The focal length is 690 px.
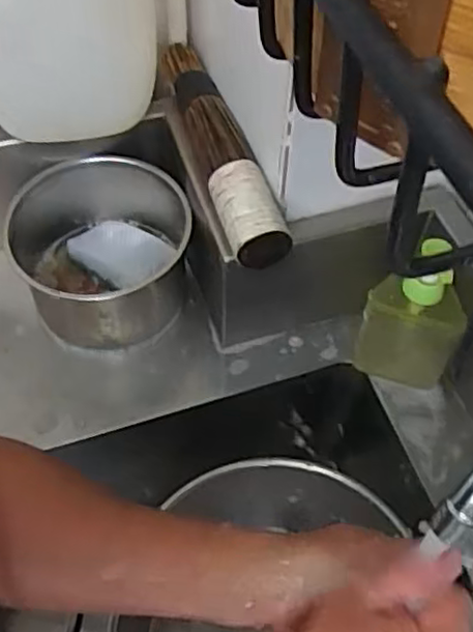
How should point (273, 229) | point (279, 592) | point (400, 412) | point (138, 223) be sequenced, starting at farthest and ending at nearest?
point (138, 223), point (400, 412), point (273, 229), point (279, 592)

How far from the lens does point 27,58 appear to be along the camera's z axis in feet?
2.038

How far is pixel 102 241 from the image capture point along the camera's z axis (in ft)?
2.459

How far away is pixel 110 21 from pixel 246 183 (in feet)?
0.635

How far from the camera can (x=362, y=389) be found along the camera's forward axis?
2.387 feet

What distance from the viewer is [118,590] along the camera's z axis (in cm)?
43.7

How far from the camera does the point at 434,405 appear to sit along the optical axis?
694 mm

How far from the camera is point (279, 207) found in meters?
0.590

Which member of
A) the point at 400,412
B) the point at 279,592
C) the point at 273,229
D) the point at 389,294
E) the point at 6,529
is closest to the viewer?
the point at 6,529

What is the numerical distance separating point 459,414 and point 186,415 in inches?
10.48

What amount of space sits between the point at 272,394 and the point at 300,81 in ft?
1.854

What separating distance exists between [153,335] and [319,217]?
21.8cm

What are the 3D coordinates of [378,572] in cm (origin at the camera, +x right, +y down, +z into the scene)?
(8.3, 14.9, 41.8)

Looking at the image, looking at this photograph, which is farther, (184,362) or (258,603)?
(184,362)

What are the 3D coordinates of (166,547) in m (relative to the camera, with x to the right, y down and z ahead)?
(-0.043, 0.141, 0.441)

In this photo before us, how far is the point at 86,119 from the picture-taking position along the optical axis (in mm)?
662

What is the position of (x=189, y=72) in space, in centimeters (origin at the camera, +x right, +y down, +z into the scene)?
(-4.8, -25.2, 69.6)

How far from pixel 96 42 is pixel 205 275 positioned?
12.07 inches

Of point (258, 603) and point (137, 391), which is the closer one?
point (258, 603)

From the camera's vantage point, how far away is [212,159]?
0.617 metres

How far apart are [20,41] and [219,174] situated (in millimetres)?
218

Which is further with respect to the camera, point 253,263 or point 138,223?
point 138,223

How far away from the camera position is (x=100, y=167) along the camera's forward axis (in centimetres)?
72.8
